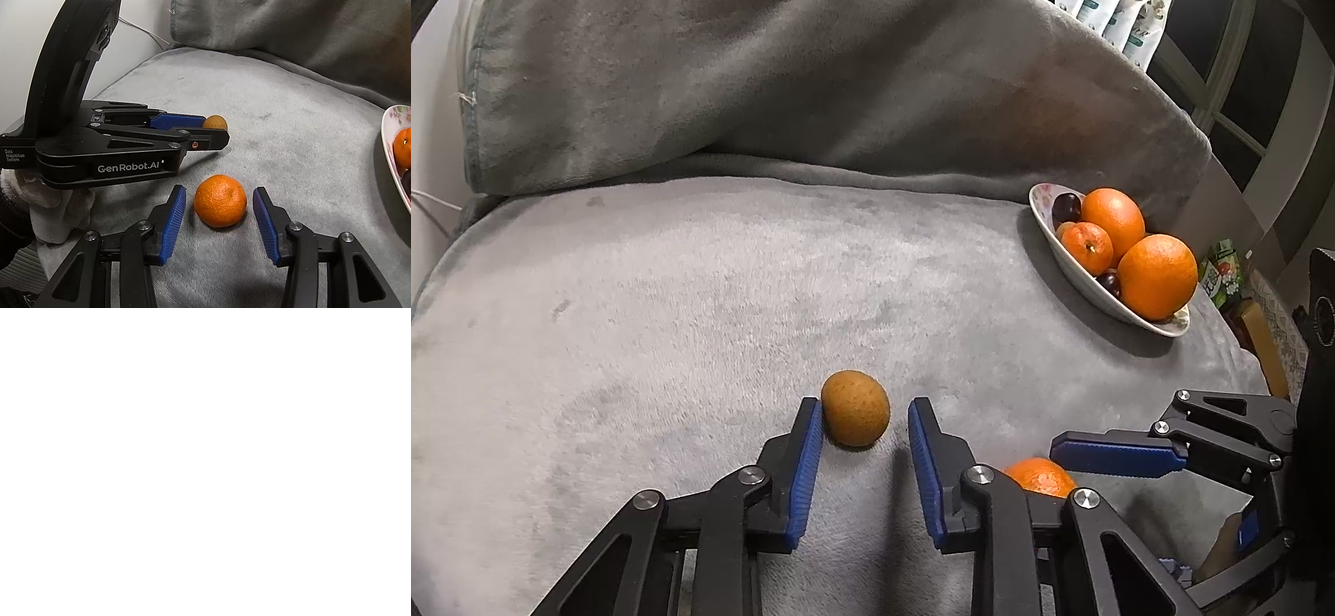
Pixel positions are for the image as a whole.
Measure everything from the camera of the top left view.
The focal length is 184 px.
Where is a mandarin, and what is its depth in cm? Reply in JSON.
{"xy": [220, 200], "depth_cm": 11.2}
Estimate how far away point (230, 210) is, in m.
0.111
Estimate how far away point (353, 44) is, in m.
0.165
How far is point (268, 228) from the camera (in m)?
0.080
